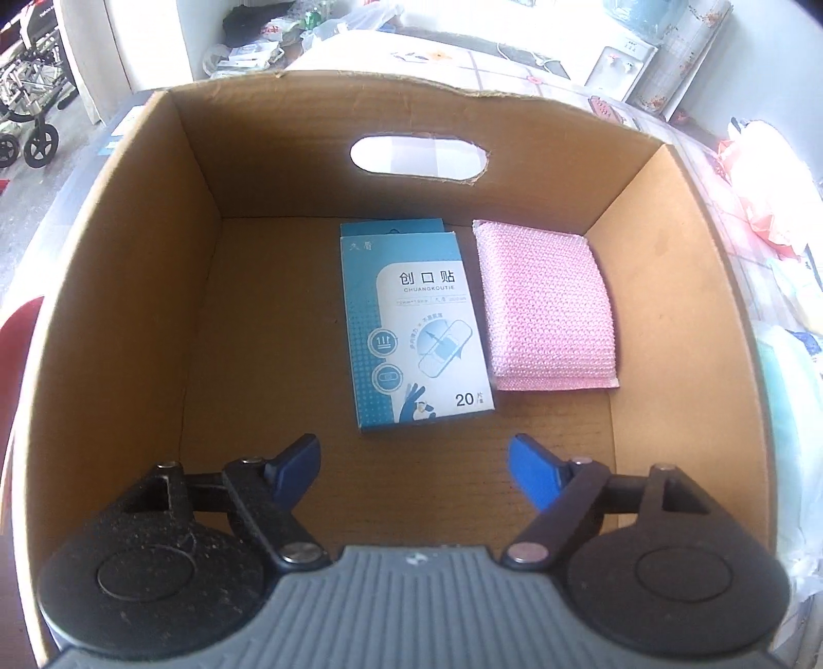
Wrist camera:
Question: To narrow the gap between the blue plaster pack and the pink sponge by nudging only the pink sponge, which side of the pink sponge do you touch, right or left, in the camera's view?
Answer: right

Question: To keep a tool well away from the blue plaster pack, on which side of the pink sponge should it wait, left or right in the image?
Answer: right

